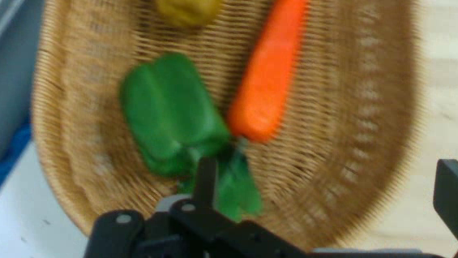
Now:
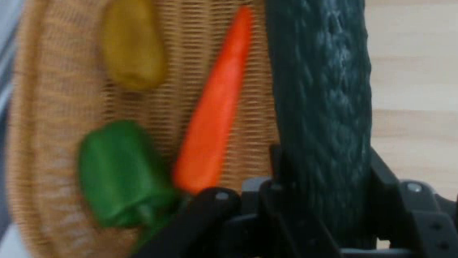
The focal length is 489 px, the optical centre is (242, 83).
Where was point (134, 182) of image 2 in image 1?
[194, 118]
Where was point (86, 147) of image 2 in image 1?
[133, 79]
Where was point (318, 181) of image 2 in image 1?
out of view
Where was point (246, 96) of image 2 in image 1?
[301, 41]
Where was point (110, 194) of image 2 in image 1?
[166, 131]
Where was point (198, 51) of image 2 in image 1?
out of view
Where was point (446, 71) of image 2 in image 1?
out of view
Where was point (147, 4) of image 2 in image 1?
out of view
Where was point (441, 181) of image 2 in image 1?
out of view
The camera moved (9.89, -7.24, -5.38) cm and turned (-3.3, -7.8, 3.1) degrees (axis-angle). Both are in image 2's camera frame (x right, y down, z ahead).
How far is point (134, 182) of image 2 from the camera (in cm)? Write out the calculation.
Same point in image 1: (194, 118)
Lens distortion: small
Without the rotation = (194, 118) rotated by (3.3, 7.8, -3.1) degrees = (262, 90)
Parallax in x = 262 − 134 = 128 px
Pixels from centre = 262 − 242 = 20 px
Depth = (focal length × move right − pixels from centre × move ahead) ÷ parallax = (489 × 9.89 − 20 × (-5.38)) ÷ 128 = (4836.21 − (-107.6)) ÷ 128 = 4943.81 ÷ 128 = 38.6 cm
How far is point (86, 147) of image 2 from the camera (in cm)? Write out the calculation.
Same point in image 1: (133, 79)
Lens distortion: small
Without the rotation = (133, 79) rotated by (3.3, 7.8, -3.1) degrees = (200, 55)
Parallax in x = 200 − 86 = 114 px
Pixels from centre = 200 − 242 = -42 px
Depth = (focal length × move right − pixels from centre × move ahead) ÷ parallax = (489 × 9.89 − (-42) × (-5.38)) ÷ 114 = (4836.21 − 225.96) ÷ 114 = 4610.25 ÷ 114 = 40.4 cm
